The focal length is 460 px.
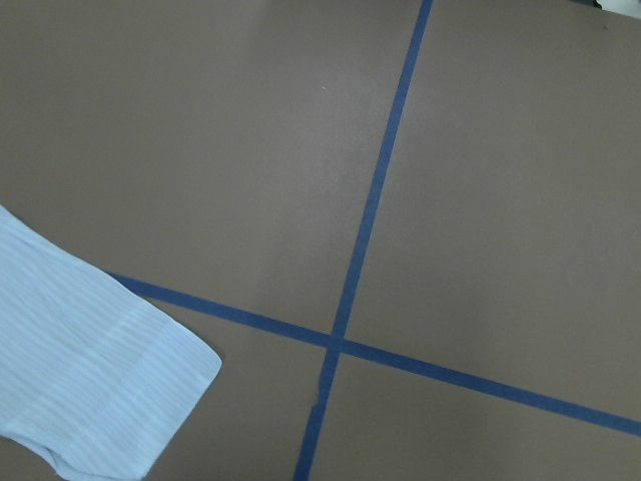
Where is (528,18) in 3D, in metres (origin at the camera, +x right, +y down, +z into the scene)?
(0.208, -0.222, 0.465)

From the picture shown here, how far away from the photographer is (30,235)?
14.00 inches

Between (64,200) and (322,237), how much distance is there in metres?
0.21

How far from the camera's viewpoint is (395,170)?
394 mm

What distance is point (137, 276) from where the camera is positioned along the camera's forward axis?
0.35m

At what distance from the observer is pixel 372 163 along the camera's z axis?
39.5 cm

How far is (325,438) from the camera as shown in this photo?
31.6 cm

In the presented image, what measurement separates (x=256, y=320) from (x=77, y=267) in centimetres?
14.2

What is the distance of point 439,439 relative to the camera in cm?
32.0

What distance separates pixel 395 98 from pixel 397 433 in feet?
0.92

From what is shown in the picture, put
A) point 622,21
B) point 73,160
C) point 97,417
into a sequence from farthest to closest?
point 622,21
point 73,160
point 97,417

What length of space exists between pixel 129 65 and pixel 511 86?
351 mm

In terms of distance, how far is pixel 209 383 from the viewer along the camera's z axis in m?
0.32

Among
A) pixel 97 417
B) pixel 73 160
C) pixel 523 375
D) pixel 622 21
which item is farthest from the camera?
pixel 622 21

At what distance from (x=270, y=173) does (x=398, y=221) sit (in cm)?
11.3

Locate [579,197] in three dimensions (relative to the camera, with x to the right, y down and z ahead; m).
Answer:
(0.219, -0.035, 0.394)

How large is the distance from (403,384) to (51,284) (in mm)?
268

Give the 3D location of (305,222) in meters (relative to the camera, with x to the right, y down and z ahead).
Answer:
(-0.013, -0.013, 0.372)

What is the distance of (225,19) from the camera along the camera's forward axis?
1.456 ft

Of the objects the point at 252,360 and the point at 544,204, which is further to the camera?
the point at 544,204

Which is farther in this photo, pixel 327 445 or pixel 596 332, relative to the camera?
pixel 596 332

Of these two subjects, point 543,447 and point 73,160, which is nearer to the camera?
point 543,447

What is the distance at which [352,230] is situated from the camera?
0.37 metres
